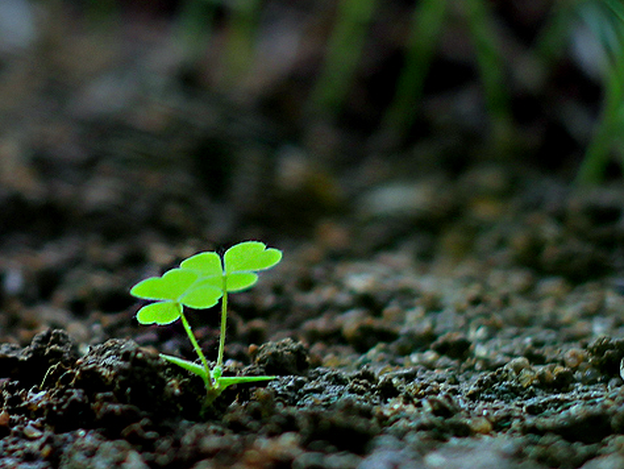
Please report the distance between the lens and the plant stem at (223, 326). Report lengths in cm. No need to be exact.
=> 15 centimetres.
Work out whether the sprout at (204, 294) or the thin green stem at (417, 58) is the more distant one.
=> The thin green stem.
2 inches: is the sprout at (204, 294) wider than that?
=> No.
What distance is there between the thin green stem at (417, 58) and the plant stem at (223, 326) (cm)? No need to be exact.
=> 15 centimetres.
